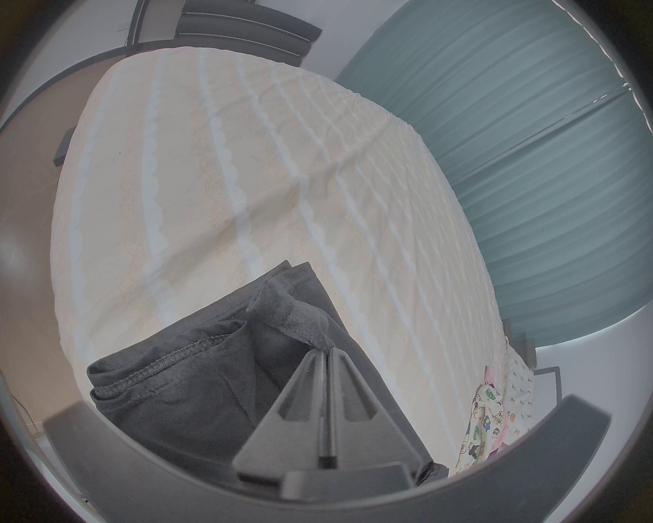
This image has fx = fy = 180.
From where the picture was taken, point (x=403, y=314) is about 9 inches away.
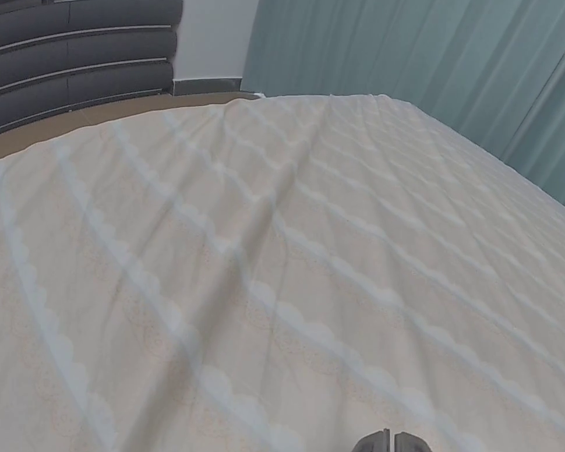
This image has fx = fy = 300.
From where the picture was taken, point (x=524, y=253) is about 15 inches away.
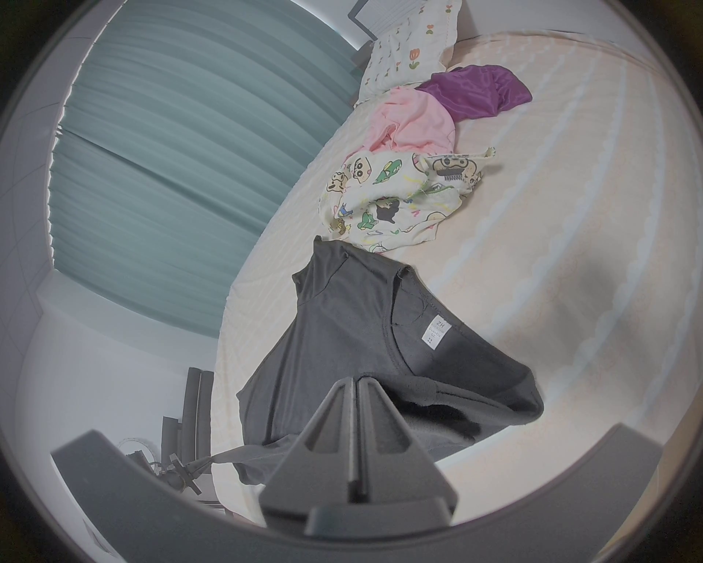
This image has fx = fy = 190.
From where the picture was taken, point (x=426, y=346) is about 7 inches away.
